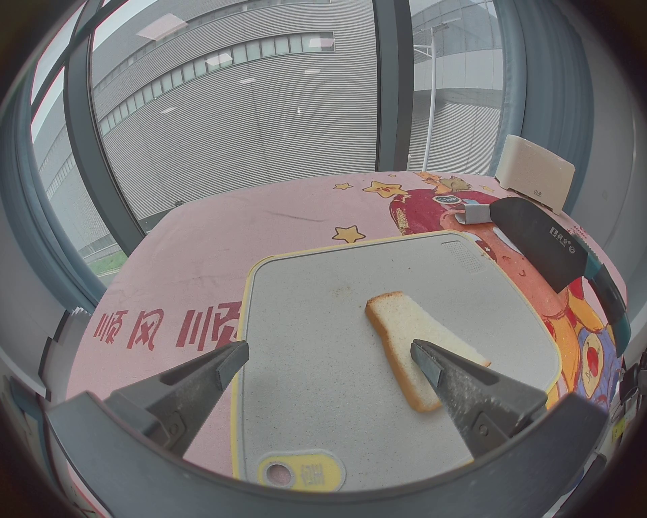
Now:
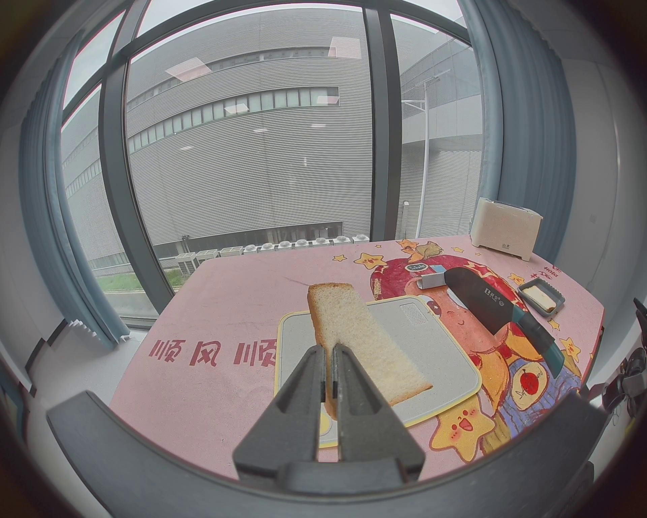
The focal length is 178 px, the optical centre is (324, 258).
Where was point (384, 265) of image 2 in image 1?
[405, 194]
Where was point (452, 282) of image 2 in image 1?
[500, 219]
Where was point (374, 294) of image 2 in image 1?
[400, 227]
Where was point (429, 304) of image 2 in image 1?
[478, 243]
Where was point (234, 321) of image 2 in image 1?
[188, 276]
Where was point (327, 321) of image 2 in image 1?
moved
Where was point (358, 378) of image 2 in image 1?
on the gripper
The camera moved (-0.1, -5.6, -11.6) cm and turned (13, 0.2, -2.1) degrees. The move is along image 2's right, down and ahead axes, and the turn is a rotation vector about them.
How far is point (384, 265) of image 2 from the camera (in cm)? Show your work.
Match in image 1: (405, 194)
Lens distortion: too large to triangulate
Depth ≈ 42.8 cm
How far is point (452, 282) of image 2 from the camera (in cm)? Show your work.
Match in image 1: (500, 219)
Lens distortion: too large to triangulate
Depth ≈ 31.4 cm
